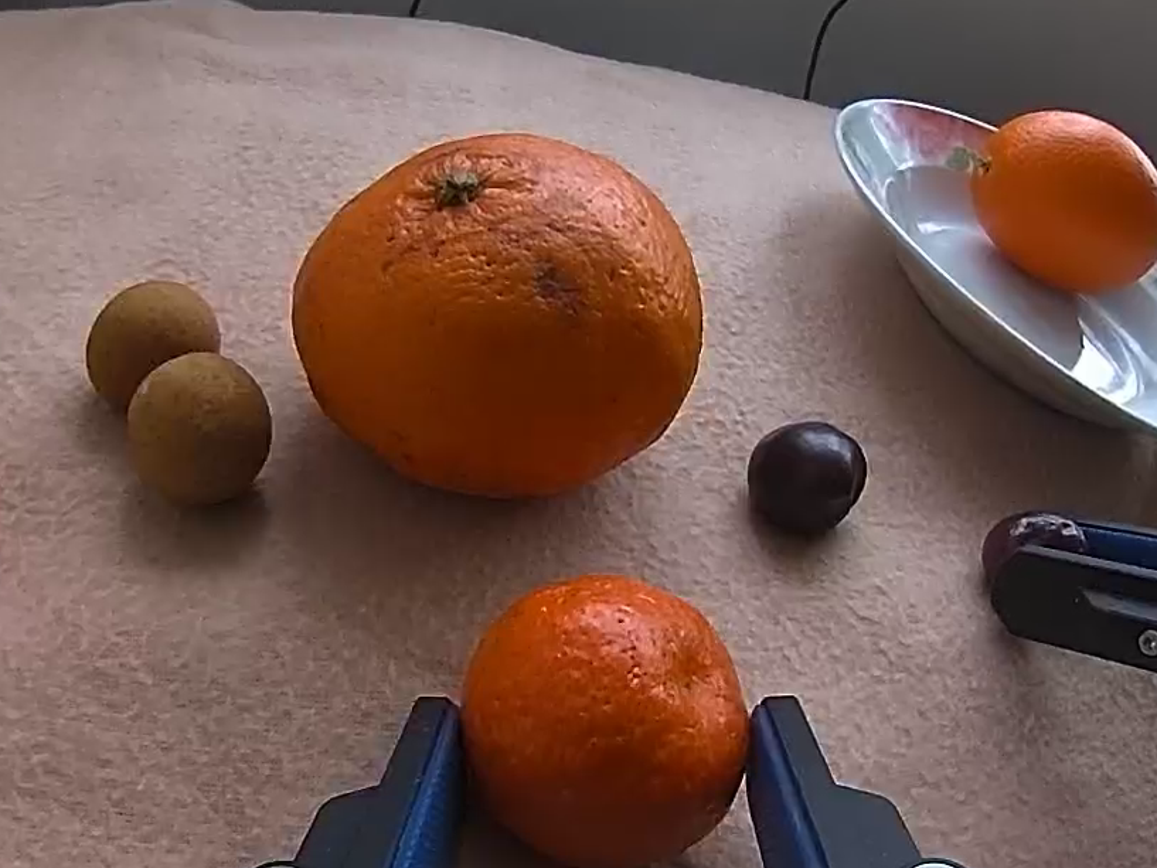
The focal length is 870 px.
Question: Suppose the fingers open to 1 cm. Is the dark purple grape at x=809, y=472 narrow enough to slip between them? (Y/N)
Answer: N

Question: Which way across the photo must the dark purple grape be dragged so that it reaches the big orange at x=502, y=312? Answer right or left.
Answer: left

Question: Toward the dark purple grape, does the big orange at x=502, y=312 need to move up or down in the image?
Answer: down

